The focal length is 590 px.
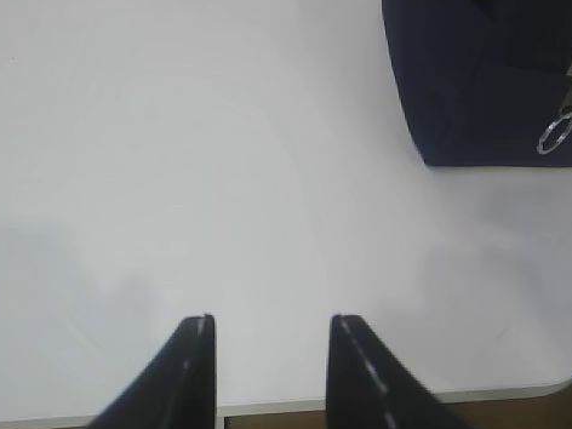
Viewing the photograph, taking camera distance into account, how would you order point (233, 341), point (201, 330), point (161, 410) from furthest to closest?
point (233, 341)
point (201, 330)
point (161, 410)

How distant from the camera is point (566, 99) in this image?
0.353 metres

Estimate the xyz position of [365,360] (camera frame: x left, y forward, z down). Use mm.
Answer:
(-13, 97, 23)

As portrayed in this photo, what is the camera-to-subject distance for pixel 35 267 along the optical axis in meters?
0.374

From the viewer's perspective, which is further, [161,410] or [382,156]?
[382,156]

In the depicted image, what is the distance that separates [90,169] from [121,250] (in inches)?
3.11

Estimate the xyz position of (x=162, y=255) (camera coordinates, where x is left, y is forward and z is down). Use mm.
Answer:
(79, 380, 26)

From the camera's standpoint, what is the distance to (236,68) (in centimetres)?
49.1

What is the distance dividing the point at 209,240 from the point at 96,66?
0.210 meters

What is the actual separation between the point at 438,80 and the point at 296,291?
6.41 inches

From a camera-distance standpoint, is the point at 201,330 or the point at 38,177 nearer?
the point at 201,330

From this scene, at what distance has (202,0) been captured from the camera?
1.806ft

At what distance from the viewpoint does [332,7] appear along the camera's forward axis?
1.773 ft

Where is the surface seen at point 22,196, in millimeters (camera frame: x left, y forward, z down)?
(183, 409, -12)

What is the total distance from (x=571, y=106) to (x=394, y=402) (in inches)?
12.73

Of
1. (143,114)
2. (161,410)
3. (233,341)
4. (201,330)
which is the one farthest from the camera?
(143,114)

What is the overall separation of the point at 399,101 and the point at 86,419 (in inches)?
12.32

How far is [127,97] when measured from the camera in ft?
1.545

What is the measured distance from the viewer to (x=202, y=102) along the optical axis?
466 mm

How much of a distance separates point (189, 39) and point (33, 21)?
0.491 ft

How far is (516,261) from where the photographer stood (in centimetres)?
37.6

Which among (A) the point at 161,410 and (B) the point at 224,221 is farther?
(B) the point at 224,221

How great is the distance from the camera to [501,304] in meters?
0.358
